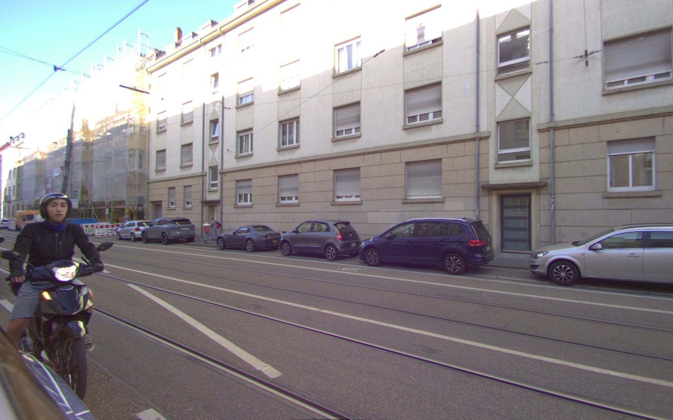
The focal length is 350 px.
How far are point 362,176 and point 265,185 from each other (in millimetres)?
7105

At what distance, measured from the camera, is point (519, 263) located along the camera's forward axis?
38.6 ft

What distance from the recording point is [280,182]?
20.9 m

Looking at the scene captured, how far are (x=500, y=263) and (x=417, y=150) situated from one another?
233 inches

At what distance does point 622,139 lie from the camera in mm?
11190

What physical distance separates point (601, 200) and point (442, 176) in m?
5.36

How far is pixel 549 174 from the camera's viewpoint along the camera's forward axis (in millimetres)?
12222

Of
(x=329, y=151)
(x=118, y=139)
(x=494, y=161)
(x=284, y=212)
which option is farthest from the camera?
(x=118, y=139)

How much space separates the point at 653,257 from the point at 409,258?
5748 mm

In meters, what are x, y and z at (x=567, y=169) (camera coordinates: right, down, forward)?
(8.04, -1.29, 11.90)

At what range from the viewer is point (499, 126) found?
13.5 metres

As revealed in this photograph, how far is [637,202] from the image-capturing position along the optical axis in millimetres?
10779

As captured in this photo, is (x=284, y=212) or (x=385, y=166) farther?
(x=284, y=212)

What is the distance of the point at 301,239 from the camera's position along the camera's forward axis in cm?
1435

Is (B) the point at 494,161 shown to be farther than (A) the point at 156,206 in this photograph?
No

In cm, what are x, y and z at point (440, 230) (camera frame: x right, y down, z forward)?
(331, 64, 1057)

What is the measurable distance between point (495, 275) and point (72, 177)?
43687 millimetres

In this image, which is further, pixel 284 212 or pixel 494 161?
pixel 284 212

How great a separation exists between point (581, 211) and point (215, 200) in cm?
2117

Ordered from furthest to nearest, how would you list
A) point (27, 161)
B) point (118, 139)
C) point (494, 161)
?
point (27, 161) > point (118, 139) > point (494, 161)

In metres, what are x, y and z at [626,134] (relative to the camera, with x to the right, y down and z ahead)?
(9.25, -2.28, 10.98)

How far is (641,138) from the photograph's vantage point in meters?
10.9

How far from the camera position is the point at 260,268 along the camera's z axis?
1065 cm
